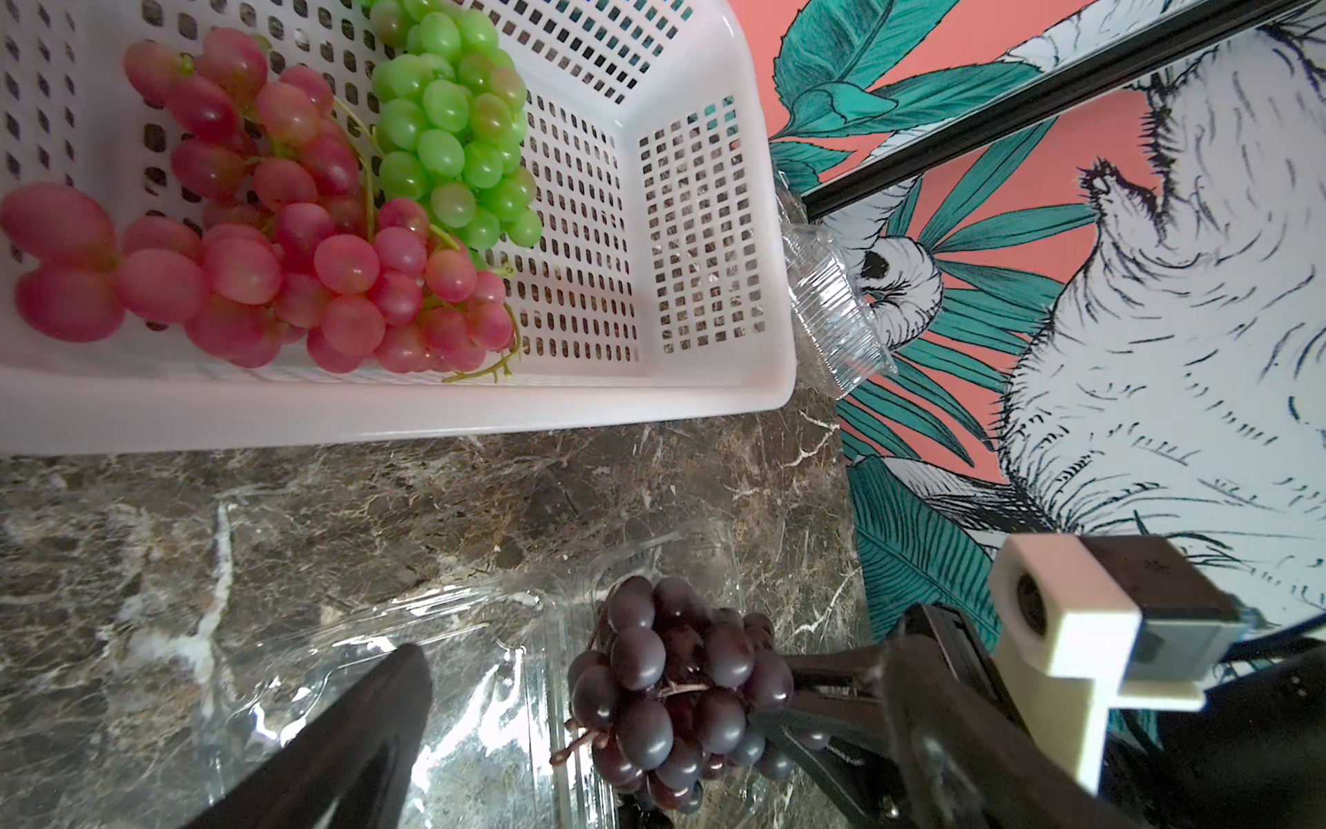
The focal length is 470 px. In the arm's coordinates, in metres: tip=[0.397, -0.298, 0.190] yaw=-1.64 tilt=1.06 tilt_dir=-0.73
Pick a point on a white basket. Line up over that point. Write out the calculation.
White basket: pixel (651, 283)
Spot straight below the gripper: (366, 604)
Gap right in the picture ≈ 0.158 m
Gap up in the picture ≈ 0.205 m
Picture right, in the arm's axes = (cos(yaw), sin(yaw)) = (cos(-1.64), sin(-1.64)) = (-0.069, -0.998)
Picture up, in the arm's axes = (-sin(yaw), cos(yaw)) = (0.998, -0.069)
Move = gap right × picture right + gap up × picture up = 0.158 × (-0.069, -0.998) + 0.205 × (0.998, -0.069) = (0.194, -0.172) m
New position = tip + move = (0.397, -0.298) + (0.194, -0.172) = (0.591, -0.470) m
Length of the move = √(0.194² + (-0.172)²) = 0.259 m
Lined up to begin with (within 0.02 m)? 0.259 ≥ 0.02, so no
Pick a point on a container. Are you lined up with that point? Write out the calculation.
Container: pixel (499, 634)
Spot straight below the gripper: (366, 604)
Gap right in the picture ≈ 0.067 m
Gap up in the picture ≈ -0.019 m
Picture right, in the arm's axes = (cos(yaw), sin(yaw)) = (cos(-1.64), sin(-1.64)) = (-0.069, -0.998)
Picture up, in the arm's axes = (-sin(yaw), cos(yaw)) = (0.998, -0.069)
Move = gap right × picture right + gap up × picture up = 0.067 × (-0.069, -0.998) + (-0.019) × (0.998, -0.069) = (-0.024, -0.066) m
New position = tip + move = (0.397, -0.298) + (-0.024, -0.066) = (0.373, -0.364) m
Length of the move = √((-0.024)² + (-0.066)²) = 0.070 m
Lined up (within 0.02 m)? 0.070 ≥ 0.02, so no
